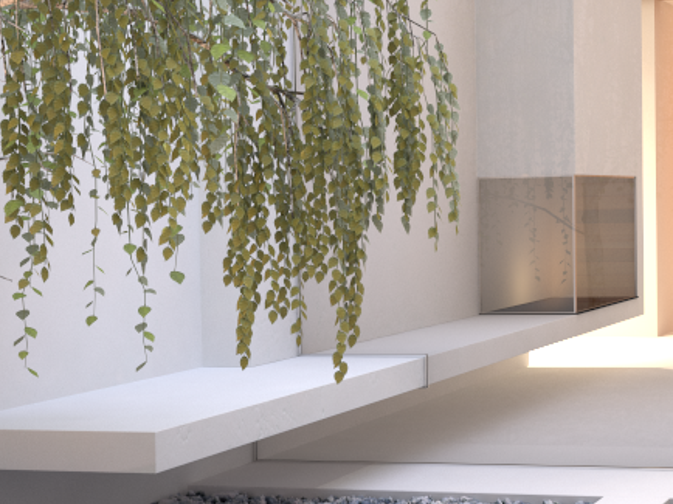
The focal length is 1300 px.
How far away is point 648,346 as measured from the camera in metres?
4.31

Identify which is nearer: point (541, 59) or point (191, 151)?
point (191, 151)

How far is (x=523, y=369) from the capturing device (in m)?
4.54

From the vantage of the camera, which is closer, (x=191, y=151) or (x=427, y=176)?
(x=191, y=151)

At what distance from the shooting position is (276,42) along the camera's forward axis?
2.74m

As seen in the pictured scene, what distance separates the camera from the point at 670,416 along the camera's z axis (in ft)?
14.0

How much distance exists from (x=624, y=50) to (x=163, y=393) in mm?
1783

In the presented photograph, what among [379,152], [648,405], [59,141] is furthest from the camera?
[648,405]

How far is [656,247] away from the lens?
4284mm

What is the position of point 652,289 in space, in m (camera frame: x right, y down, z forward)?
(1.04, 0.13, 4.30)

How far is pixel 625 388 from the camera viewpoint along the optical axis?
436cm

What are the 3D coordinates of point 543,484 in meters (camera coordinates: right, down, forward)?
(0.67, 0.76, 4.25)

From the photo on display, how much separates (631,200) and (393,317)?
3.19 feet

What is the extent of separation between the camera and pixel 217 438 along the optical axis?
12.1 feet

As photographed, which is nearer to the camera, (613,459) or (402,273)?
(613,459)

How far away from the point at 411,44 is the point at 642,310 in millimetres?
1978

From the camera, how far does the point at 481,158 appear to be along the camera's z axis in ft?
15.1

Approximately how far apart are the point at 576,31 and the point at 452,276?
95 centimetres

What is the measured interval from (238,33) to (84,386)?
6.79 feet

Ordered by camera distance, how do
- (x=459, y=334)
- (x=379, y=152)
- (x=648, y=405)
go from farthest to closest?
(x=459, y=334) → (x=648, y=405) → (x=379, y=152)

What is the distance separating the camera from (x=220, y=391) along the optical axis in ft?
13.6

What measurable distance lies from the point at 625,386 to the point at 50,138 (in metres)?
2.06

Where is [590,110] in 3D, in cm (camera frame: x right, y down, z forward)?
(83, -48, 438)
